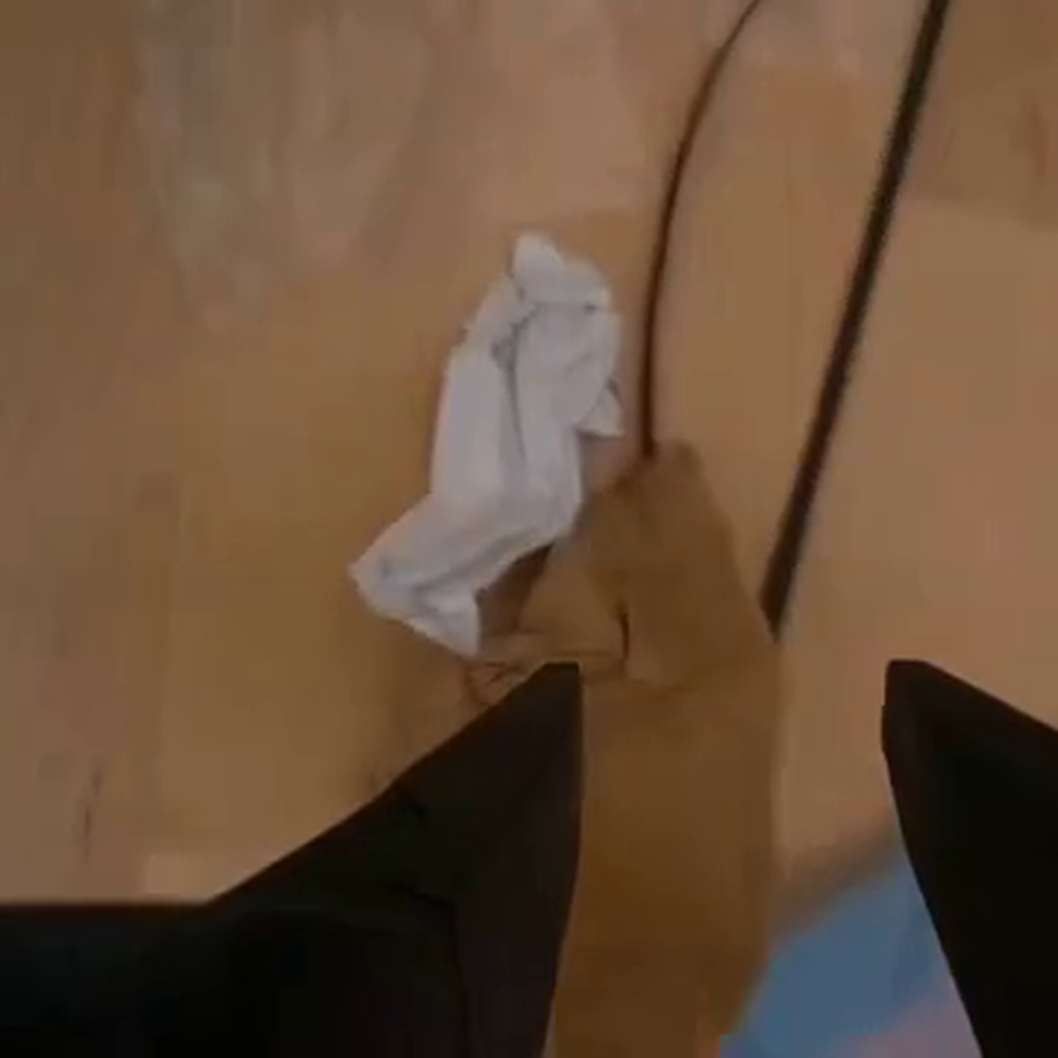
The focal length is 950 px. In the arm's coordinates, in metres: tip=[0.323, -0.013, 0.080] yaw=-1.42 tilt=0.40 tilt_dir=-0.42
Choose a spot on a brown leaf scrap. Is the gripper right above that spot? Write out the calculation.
Brown leaf scrap: at (665, 636)
Spot straight below the gripper: (626, 634)
Offset right in the image ≈ 0.008 m
Offset up in the image ≈ 0.000 m
Image right, in the arm's axes = (cos(yaw), sin(yaw)) = (cos(-1.42), sin(-1.42)) = (0.150, -0.989)
Image up, in the arm's axes = (-sin(yaw), cos(yaw)) = (0.989, 0.150)
Move = offset right × image right + offset up × image up = 0.008 × (0.150, -0.989) + 0.000 × (0.989, 0.150) = (0.001, -0.008) m
New position = tip + move = (0.323, -0.013) + (0.001, -0.008) = (0.324, -0.021) m
Length of the move = √(0.001² + (-0.008)²) = 0.008 m
Lined up (within 0.02 m)? 0.008 < 0.02, so yes
